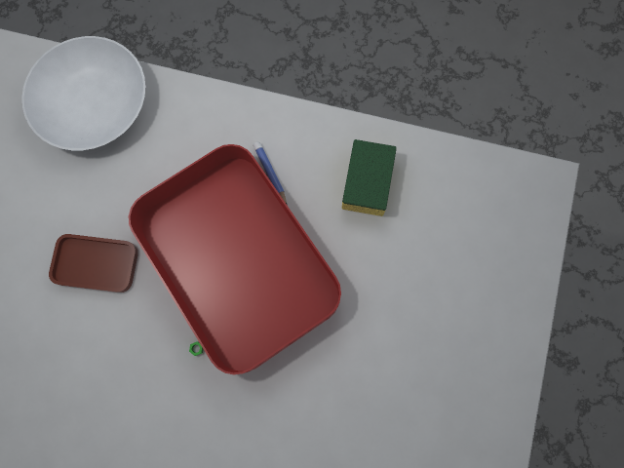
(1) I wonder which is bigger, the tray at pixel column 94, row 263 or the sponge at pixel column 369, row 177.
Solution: The tray, in real size.
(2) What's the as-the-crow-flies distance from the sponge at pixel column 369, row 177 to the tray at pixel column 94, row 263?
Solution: The distance is about 39.1 cm.
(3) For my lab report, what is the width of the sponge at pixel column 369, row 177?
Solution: Looks like 5.7 cm.
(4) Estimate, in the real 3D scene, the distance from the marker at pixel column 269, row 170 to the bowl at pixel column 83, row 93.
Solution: About 30.4 cm.
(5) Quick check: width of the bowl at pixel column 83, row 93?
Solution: 17.1 cm wide.
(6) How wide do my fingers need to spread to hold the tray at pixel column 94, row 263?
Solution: Around 6.9 cm, I'd say.
